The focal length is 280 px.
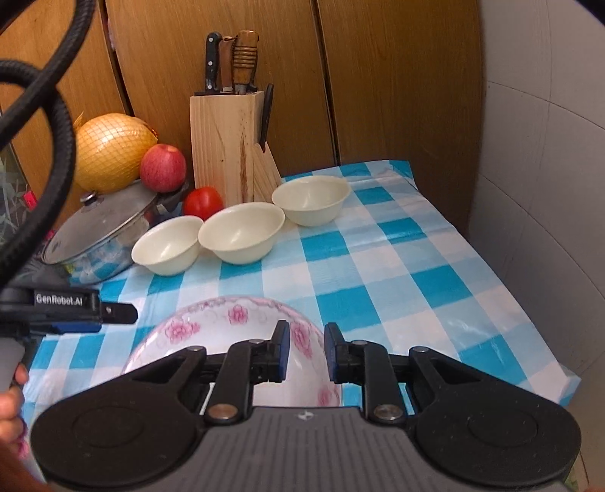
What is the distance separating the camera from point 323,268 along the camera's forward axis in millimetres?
343

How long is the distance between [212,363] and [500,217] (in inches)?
28.51

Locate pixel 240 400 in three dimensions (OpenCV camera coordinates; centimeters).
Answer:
(-1.5, 3.3, 6.0)

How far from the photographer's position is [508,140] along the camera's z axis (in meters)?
0.464

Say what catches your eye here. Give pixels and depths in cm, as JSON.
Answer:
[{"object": "lidded steel pan", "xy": [101, 231], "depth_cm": 33.8}, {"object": "wooden knife block", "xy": [226, 144], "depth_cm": 42.2}, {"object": "pink-flowered white bowl", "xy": [226, 333], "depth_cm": 22.7}]

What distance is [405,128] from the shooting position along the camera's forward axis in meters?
0.524

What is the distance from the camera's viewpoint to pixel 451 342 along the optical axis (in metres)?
0.236

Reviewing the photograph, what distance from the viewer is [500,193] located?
0.552m

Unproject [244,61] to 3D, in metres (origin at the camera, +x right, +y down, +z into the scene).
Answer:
(-0.088, -0.292, 0.327)

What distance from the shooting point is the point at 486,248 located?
0.663 meters

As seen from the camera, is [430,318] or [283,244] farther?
[283,244]

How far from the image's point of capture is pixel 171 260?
333 millimetres

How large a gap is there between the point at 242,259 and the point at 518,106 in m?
0.614

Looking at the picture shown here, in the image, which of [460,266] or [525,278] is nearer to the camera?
[460,266]

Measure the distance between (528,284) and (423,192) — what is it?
34.6cm

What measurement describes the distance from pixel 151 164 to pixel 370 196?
1.208 ft

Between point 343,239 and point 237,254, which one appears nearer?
point 237,254

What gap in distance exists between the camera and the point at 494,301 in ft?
0.851
